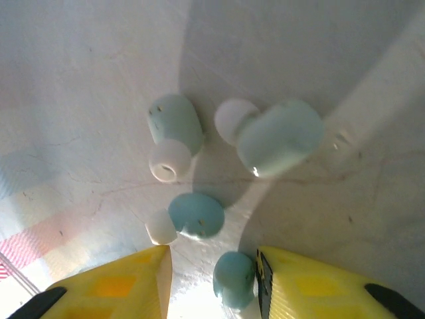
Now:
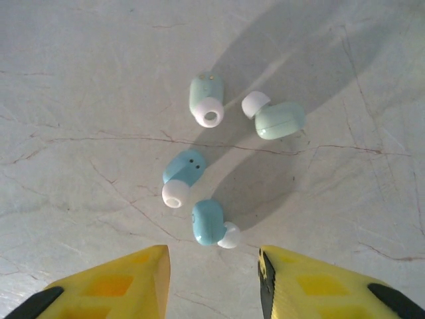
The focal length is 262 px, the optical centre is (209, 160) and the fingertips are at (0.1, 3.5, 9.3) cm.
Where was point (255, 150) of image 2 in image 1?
[274, 181]
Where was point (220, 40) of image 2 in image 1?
[171, 39]
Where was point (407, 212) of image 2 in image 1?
out of view
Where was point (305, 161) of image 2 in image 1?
[363, 189]
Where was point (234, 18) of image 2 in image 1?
out of view
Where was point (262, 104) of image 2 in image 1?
[237, 121]
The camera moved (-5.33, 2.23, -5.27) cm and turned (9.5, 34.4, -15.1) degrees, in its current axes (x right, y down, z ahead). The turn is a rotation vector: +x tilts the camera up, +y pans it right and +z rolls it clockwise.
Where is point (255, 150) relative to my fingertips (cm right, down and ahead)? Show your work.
In image 1: (274, 181)
Lens distortion: small
With the camera's turn undone = (274, 181) rotated by (-9.5, -34.4, 15.1) degrees = (97, 224)
Parallax in x = 97 - 255 = -158 px
Pixels from centre = 97 - 209 = -112 px
Depth = (focal length · move right - pixels from centre · move ahead) / parallax = (262 · (-5.33) - (-112) · (-5.27)) / (-158) = (-1396.46 - 590.24) / (-158) = -1986.7 / (-158) = 12.6 cm
Right of the camera = (x - centre x) · depth / focal length = (255 - 209) · 12.6 / 262 = 2.2 cm
Down from the camera = (y - centre y) · depth / focal length = (150 - 160) · 12.6 / 262 = -0.5 cm
Offset = (right, down, depth) - fingertips = (2.2, -0.5, 12.6) - (0.1, 3.5, 9.3) = (2.1, -4.0, 3.3) cm
Between the fingers? no
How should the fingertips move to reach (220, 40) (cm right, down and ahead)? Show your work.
In image 1: (171, 39)
Lens distortion: small
With the camera's turn undone = (171, 39) rotated by (-9.5, -34.4, 15.1) degrees = (22, 34)
Parallax in x = 22 - 220 = -198 px
Pixels from centre = 22 - 209 = -187 px
Depth = (focal length · move right - pixels from centre · move ahead) / parallax = (262 · (-5.33) - (-187) · (-5.27)) / (-198) = (-1396.46 - 985.49) / (-198) = -2381.95 / (-198) = 12.0 cm
Right of the camera = (x - centre x) · depth / focal length = (220 - 209) · 12.0 / 262 = 0.5 cm
Down from the camera = (y - centre y) · depth / focal length = (40 - 160) · 12.0 / 262 = -5.5 cm
Offset = (right, down, depth) - fingertips = (0.5, -5.5, 12.0) - (0.1, 3.5, 9.3) = (0.4, -9.0, 2.7) cm
Between the fingers? no
